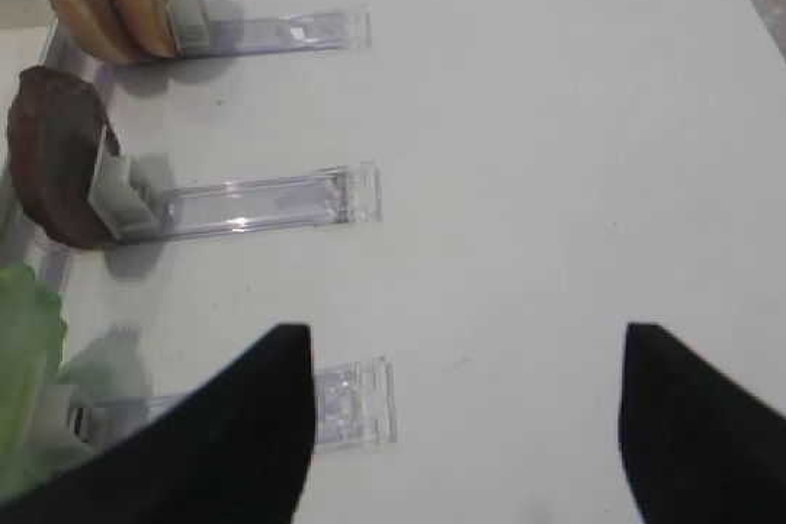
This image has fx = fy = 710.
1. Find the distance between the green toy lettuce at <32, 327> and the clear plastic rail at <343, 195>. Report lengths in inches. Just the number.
6.5
